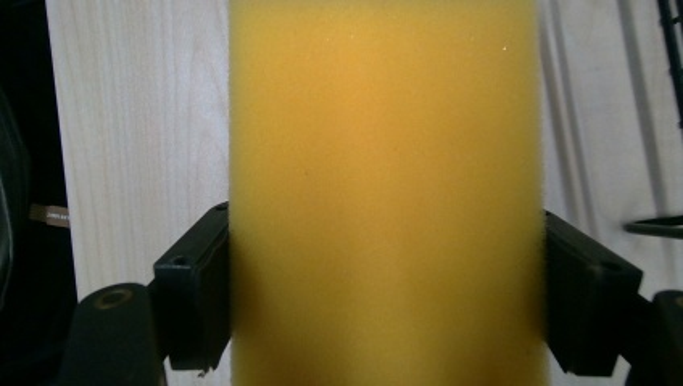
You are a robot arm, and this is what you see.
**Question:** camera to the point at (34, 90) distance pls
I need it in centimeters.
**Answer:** 25.1 cm.

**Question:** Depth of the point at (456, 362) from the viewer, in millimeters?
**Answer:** About 68 mm.

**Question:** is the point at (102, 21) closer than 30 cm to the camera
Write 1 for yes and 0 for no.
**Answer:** 1

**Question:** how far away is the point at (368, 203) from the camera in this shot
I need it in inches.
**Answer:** Estimated at 2.6 in.

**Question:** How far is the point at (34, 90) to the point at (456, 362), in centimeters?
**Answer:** Around 32.3 cm.

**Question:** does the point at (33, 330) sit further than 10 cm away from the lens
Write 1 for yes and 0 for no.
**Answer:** 1

